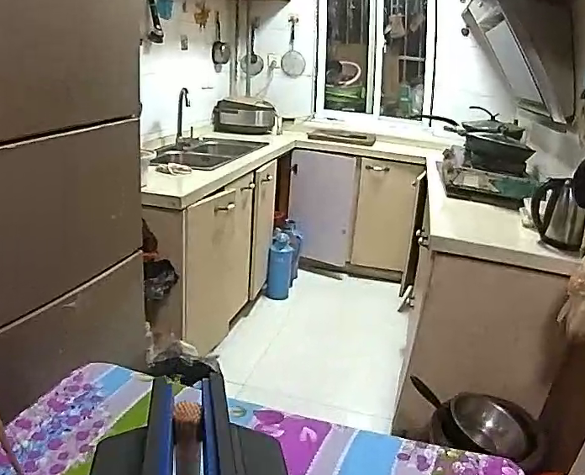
**Question:** Could you estimate how far the spot at x=151, y=43 is from the camera? Answer in m. Answer in a sentence.
**Answer:** I'd say 2.32 meters.

**Question:** How much distance separates the camera from the spot at x=192, y=23? Answer in m. Answer in a sentence.
**Answer:** It's roughly 2.69 meters from the lens.

**Question:** Is the spot at x=343, y=262 less than 2.5 meters away from where the picture was taken? Reply YES or NO.
**Answer:** NO

